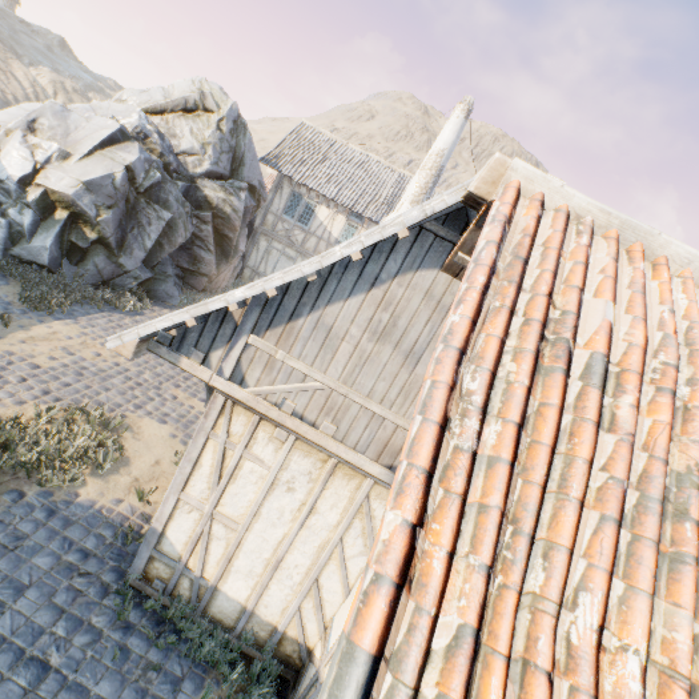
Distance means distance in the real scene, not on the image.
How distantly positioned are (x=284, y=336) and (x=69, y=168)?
455 inches

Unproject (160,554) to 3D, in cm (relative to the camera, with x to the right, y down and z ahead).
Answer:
(-231, 248, 528)

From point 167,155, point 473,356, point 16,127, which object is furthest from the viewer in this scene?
point 167,155

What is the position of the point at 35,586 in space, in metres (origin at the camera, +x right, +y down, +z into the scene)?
(-3.54, 2.65, 4.86)

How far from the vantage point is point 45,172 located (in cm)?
1146

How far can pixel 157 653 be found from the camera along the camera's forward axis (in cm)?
493

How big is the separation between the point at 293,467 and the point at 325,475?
37cm

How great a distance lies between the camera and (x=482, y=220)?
133 inches

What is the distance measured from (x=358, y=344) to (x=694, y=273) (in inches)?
104

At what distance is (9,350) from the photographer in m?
8.13

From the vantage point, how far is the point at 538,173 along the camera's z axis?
2.95 meters

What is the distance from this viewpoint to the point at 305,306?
4214mm

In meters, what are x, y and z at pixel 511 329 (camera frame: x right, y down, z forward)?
(0.90, -0.12, 2.39)

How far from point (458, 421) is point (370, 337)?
88.1 inches

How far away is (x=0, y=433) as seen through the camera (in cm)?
621

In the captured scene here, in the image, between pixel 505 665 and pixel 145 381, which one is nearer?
pixel 505 665

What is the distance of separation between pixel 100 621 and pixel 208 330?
3551mm

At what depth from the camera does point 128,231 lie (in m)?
12.9

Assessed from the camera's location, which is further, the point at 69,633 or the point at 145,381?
the point at 145,381

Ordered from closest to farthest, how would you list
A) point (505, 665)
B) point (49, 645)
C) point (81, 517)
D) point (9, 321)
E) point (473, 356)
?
point (505, 665) < point (473, 356) < point (49, 645) < point (81, 517) < point (9, 321)

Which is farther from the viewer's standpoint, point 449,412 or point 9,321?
point 9,321

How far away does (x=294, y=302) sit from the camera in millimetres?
4217

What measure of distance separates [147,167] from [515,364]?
47.5 ft
